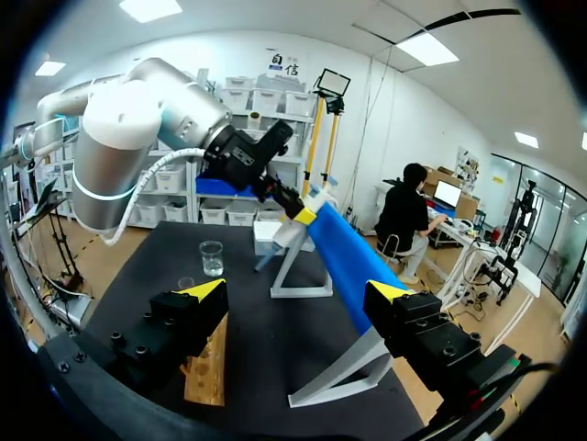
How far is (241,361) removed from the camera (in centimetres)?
27.6

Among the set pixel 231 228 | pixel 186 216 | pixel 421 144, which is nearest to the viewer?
pixel 231 228

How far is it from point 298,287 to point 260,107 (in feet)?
5.624

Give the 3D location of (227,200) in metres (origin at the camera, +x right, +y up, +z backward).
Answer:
(-0.836, 0.164, -2.197)

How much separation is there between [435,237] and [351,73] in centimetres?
277.4

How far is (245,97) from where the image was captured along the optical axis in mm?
1603

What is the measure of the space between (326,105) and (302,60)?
753 mm

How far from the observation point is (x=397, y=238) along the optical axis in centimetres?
145.2

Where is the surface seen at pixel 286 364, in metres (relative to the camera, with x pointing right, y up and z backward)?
(-0.020, -0.285, -0.288)

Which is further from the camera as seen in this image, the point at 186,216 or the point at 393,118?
the point at 393,118

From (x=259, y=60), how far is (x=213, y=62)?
58.0cm

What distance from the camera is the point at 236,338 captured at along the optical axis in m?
0.325

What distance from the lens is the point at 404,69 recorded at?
1.958 m

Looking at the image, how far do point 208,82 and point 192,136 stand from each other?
6.881 ft

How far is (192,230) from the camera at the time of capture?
69.1cm

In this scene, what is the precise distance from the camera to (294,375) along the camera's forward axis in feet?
0.871

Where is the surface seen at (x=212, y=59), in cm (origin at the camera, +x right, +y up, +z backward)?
(-105.1, 191.7, -164.2)

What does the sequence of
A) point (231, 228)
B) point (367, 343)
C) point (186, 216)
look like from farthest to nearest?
point (186, 216), point (231, 228), point (367, 343)

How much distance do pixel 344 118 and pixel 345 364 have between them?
2.594 meters

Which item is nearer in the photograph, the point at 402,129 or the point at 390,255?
the point at 390,255

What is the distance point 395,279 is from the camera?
0.525ft

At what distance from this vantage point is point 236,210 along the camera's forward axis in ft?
6.666
